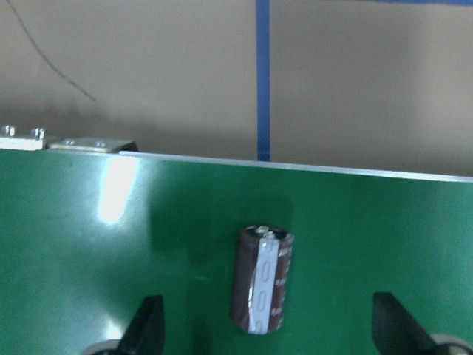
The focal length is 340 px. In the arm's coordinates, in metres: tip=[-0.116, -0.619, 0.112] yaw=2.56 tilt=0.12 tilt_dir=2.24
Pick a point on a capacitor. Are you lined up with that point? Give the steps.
Capacitor: at (264, 249)
Where the gripper would land: (255, 276)
Offset right in the picture ≈ 0.005 m
Offset up in the picture ≈ 0.016 m
Picture right, in the arm's axes = (cos(yaw), sin(yaw)) = (cos(2.56), sin(2.56)) = (-0.836, 0.549)
Picture up, in the arm's axes = (-sin(yaw), cos(yaw)) = (-0.549, -0.836)
Move = offset right × picture right + offset up × picture up = 0.005 × (-0.836, 0.549) + 0.016 × (-0.549, -0.836) = (-0.013, -0.011) m
Target = tip + move = (-0.116, -0.619) + (-0.013, -0.011) = (-0.129, -0.630) m
Distance to move = √((-0.013)² + (-0.011)²) = 0.017 m
Lined up (within 0.02 m)? 0.017 < 0.02, so yes
